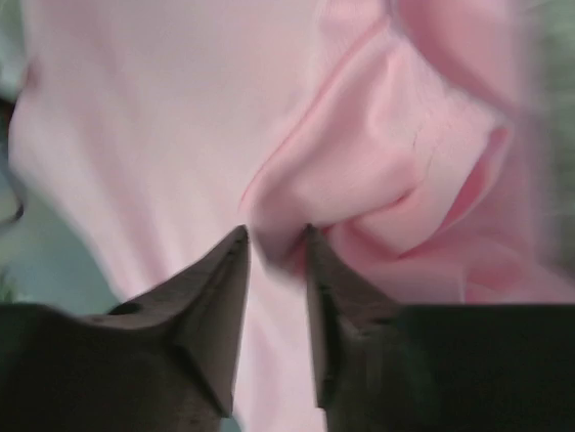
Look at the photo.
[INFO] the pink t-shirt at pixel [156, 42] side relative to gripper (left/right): left
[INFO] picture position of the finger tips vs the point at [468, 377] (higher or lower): higher
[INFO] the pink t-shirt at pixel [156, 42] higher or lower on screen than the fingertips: higher
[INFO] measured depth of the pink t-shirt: 238 millimeters
